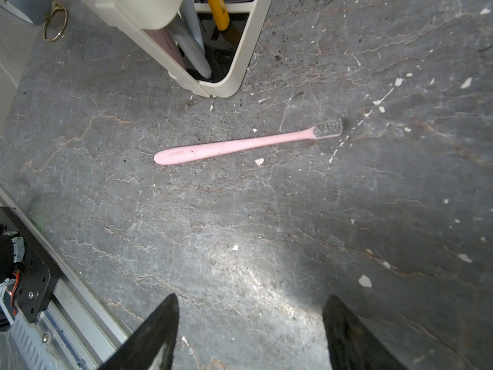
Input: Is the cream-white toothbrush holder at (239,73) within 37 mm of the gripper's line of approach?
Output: no
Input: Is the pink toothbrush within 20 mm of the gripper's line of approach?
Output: no
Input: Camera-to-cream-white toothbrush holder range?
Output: 189 mm
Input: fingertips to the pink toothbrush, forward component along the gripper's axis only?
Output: 114 mm
